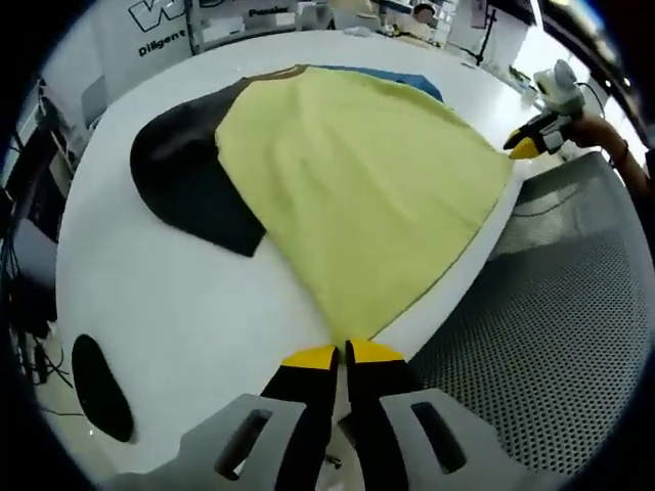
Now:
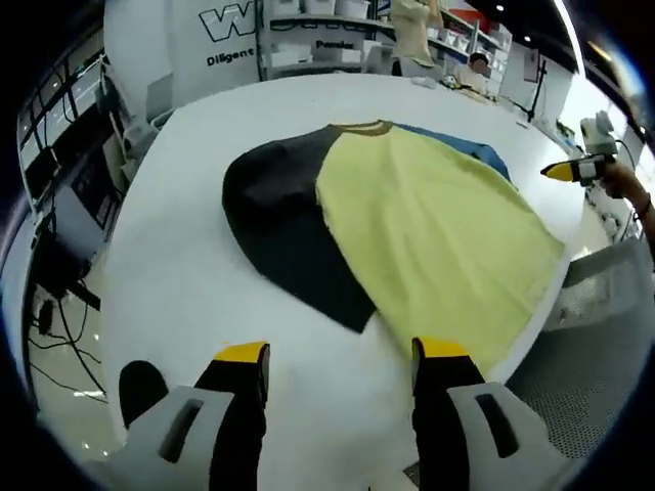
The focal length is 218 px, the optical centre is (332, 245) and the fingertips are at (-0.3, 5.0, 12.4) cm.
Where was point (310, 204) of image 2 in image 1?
[211, 148]
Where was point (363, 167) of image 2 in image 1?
[268, 107]
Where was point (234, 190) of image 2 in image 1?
[140, 155]
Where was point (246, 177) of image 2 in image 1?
[151, 140]
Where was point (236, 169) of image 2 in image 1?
[143, 135]
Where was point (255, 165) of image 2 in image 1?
[161, 126]
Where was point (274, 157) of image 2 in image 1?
[181, 115]
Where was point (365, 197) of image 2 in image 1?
[267, 133]
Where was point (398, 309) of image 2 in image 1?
[285, 225]
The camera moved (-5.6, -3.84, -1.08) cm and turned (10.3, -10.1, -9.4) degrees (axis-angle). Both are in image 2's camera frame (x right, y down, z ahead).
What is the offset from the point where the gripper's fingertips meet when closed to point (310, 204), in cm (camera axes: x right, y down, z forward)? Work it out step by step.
Same point in image 1: (211, 148)
Lens distortion: too large to triangulate
Depth by eye ≈ 23.2 cm
Right of the camera = (x - centre x) * depth / focal length = (310 - 332) * 23.2 / 218 = -2.3 cm
Down from the camera = (y - centre y) * depth / focal length = (204 - 245) * 23.2 / 218 = -4.4 cm
From the fingertips = (right, down, depth) - fingertips = (-2.3, -4.4, 23.2) - (-0.3, 5.0, 12.4) = (-2.0, -9.4, 10.8) cm
Would the fingertips close on that exact spot? no
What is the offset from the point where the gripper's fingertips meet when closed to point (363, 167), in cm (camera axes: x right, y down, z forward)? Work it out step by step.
Same point in image 1: (268, 107)
Lens distortion: too large to triangulate
Depth by eye ≈ 28.7 cm
Right of the camera ≈ 4.4 cm
Down from the camera ≈ -10.9 cm
From the fingertips = (right, down, depth) - fingertips = (4.4, -10.9, 28.7) - (-0.3, 5.0, 12.4) = (4.7, -15.9, 16.3) cm
Would the fingertips close on that exact spot? no
